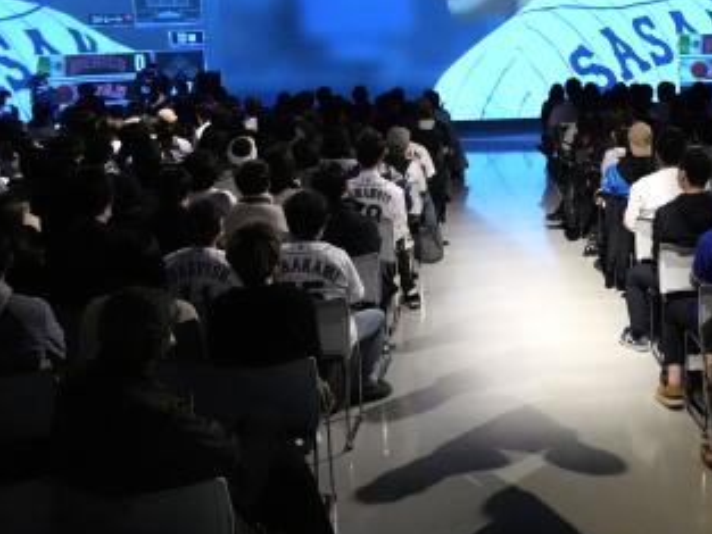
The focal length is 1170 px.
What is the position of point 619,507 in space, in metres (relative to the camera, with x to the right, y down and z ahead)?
(1.05, 0.95, 4.65)

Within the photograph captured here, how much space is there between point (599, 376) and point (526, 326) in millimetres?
1192

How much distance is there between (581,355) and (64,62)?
11.2m

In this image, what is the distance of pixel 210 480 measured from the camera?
10.1ft

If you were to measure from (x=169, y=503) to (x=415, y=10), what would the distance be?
14.2 metres

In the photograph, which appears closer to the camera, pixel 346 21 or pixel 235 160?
pixel 235 160

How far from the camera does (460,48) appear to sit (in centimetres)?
1650

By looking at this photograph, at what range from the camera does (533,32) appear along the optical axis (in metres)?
16.2

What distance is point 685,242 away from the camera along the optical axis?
19.6 ft

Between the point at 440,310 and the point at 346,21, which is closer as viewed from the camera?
the point at 440,310

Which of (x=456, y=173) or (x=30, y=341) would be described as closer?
(x=30, y=341)

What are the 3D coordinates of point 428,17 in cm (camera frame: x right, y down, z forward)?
(104, -356, 1649)

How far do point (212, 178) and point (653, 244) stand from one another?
250 centimetres

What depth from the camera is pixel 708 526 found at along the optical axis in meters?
4.43

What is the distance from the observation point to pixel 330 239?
637cm

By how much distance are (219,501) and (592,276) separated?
246 inches

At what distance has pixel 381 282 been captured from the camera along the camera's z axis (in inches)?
253

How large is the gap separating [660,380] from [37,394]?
3.32 meters

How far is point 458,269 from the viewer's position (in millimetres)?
9372

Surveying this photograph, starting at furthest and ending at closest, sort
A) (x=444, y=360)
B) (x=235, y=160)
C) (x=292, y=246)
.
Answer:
(x=235, y=160), (x=444, y=360), (x=292, y=246)

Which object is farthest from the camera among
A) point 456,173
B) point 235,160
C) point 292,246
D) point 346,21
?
point 346,21

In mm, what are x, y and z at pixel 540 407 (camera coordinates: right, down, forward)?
(936, 710, 5936)

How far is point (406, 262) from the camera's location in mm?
7636
